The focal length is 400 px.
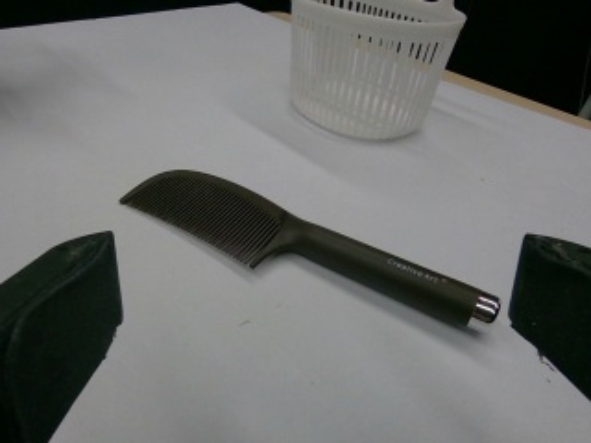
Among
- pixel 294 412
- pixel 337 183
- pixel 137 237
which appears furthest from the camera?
pixel 337 183

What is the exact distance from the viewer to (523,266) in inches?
3.33

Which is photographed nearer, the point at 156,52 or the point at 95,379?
the point at 95,379

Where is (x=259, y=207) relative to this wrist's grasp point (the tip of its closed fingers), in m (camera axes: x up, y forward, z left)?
(0.015, 0.127, 0.026)

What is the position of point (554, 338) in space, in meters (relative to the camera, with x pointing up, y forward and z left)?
(-0.023, 0.079, -0.050)

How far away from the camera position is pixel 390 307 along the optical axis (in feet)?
0.671

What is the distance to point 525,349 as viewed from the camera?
0.192 meters

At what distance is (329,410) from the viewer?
16.1 cm

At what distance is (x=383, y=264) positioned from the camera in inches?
8.01

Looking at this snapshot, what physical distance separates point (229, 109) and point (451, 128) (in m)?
0.202

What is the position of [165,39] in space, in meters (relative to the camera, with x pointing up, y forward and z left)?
(0.231, 0.501, 0.166)

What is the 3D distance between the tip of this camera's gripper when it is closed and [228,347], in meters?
0.090

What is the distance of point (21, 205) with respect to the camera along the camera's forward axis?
0.239 metres

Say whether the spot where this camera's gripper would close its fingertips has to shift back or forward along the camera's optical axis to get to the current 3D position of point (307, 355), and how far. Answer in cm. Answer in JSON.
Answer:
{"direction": "forward", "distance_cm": 6.7}

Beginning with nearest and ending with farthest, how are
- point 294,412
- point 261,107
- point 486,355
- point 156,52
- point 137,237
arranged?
point 294,412 < point 486,355 < point 137,237 < point 261,107 < point 156,52

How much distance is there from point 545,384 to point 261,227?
0.504 feet

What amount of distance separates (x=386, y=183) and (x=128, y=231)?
177 millimetres

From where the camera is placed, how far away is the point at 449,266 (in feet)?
0.758

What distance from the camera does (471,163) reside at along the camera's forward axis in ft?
1.062

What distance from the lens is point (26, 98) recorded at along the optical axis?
34.8 cm

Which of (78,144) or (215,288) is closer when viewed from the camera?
(215,288)

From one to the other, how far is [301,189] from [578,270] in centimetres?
21.1

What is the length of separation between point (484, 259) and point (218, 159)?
0.190 meters

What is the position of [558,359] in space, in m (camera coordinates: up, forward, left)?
(-0.027, 0.079, -0.051)

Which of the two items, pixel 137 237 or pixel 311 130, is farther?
pixel 311 130

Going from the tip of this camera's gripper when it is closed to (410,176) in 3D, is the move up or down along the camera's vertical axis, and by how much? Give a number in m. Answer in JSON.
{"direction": "up", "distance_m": 0.040}

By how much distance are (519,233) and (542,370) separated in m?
0.100
